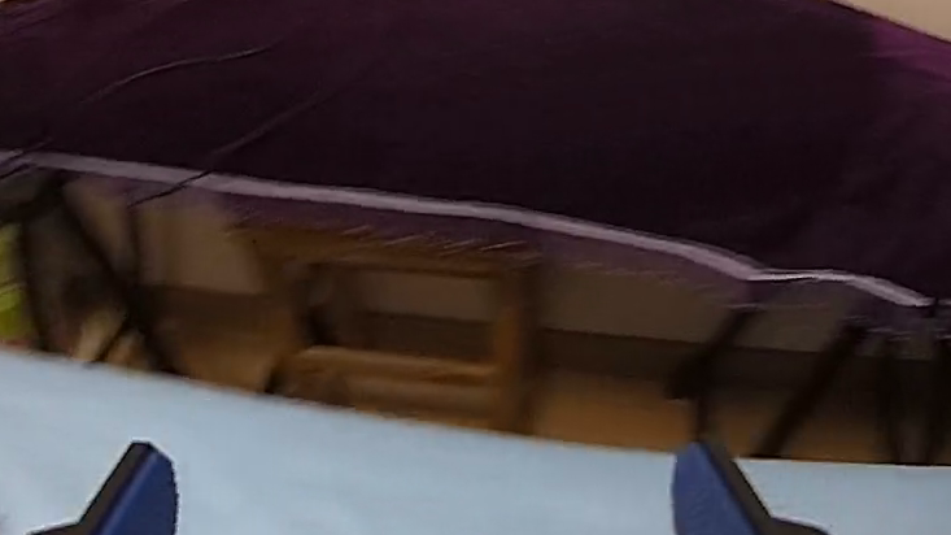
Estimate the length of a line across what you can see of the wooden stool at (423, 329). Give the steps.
Actual span ≈ 30.3 cm
Edges: (279, 316), (531, 339)
Span in the image = √((531 − 279)² + (339 − 316)²) = 253 px
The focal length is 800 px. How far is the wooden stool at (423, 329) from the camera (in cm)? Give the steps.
Distance from the camera = focal length × actual span ÷ span in the image = 800 × 30.3 ÷ 253 = 95.8 cm
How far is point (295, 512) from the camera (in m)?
0.50
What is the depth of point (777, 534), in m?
0.09
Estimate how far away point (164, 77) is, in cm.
68.5
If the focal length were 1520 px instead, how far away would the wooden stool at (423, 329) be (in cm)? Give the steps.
Distance from the camera = focal length × actual span ÷ span in the image = 1520 × 30.3 ÷ 253 = 182.0 cm
